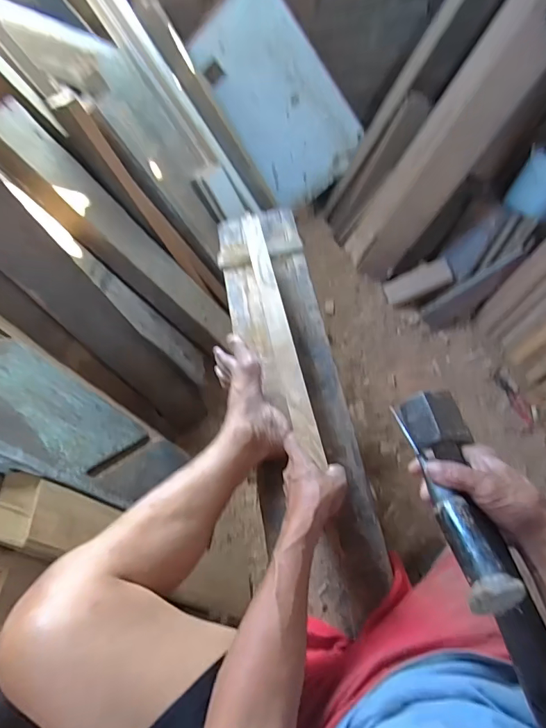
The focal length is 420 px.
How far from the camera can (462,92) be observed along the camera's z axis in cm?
114.8

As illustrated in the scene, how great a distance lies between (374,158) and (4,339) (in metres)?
1.282

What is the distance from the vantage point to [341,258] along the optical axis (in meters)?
1.563

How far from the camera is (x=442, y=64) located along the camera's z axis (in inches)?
48.27

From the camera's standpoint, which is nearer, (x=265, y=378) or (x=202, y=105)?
(x=265, y=378)

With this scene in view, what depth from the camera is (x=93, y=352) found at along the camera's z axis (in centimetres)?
98.2

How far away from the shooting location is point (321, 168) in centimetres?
158.1

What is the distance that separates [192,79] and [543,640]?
146.2 centimetres

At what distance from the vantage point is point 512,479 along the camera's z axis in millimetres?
423

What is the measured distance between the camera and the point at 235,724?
1.165 feet

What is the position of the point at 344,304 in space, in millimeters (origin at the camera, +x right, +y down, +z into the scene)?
(257, -212, 1514)

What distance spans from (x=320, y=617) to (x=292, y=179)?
144.3 cm

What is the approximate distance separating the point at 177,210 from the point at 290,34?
2.089 feet

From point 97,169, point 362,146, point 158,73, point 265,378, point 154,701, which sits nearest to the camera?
point 154,701

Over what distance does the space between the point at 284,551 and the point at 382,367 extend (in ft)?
3.434

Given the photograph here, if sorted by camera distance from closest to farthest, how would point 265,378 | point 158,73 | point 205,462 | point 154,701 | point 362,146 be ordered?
point 154,701
point 205,462
point 265,378
point 158,73
point 362,146

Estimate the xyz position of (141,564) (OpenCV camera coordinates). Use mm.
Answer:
(-154, 234, 496)

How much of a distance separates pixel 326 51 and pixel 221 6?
37.2 centimetres

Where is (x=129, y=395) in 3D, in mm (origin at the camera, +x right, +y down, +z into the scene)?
(-370, 82, 1096)

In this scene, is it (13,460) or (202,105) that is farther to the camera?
(202,105)

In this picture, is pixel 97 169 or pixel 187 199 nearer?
pixel 97 169

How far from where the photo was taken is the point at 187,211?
49.18 inches

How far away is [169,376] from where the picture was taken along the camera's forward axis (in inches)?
48.26
